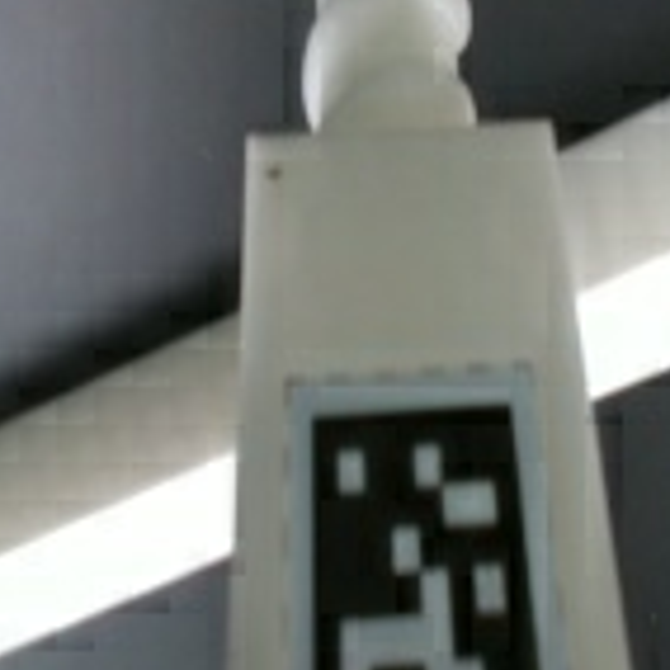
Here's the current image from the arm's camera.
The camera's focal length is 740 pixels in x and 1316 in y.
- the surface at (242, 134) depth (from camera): 0.183 meters.
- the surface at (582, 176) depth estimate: 0.179 meters.
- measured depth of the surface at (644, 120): 0.180 meters.
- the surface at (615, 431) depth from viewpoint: 0.225 meters.
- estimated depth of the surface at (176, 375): 0.201 meters.
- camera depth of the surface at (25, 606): 0.200 meters.
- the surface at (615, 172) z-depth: 0.175 meters.
